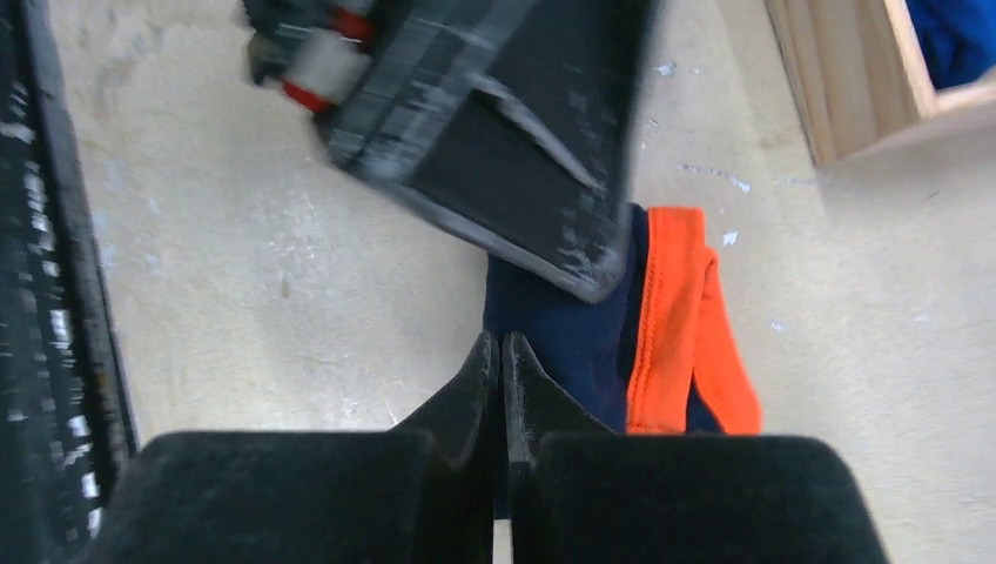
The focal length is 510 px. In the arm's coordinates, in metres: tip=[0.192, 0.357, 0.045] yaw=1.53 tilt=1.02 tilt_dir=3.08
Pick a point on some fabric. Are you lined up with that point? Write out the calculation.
Fabric: at (966, 29)
Going straight down, the gripper lands at: (500, 344)
Error right in the picture ≈ 0.143 m
Error up in the picture ≈ 0.095 m
Picture right, in the arm's axes = (cos(yaw), sin(yaw)) = (cos(1.53), sin(1.53)) = (0.041, 0.999)
Picture up, in the arm's axes = (-sin(yaw), cos(yaw)) = (-0.999, 0.041)
Move = error right × picture right + error up × picture up = 0.143 × (0.041, 0.999) + 0.095 × (-0.999, 0.041) = (-0.089, 0.147) m
Goal = tip + move = (0.192, 0.357) + (-0.089, 0.147) = (0.103, 0.504) m
Distance to move = √((-0.089)² + 0.147²) = 0.172 m
Lined up (within 0.02 m)? 0.172 ≥ 0.02, so no
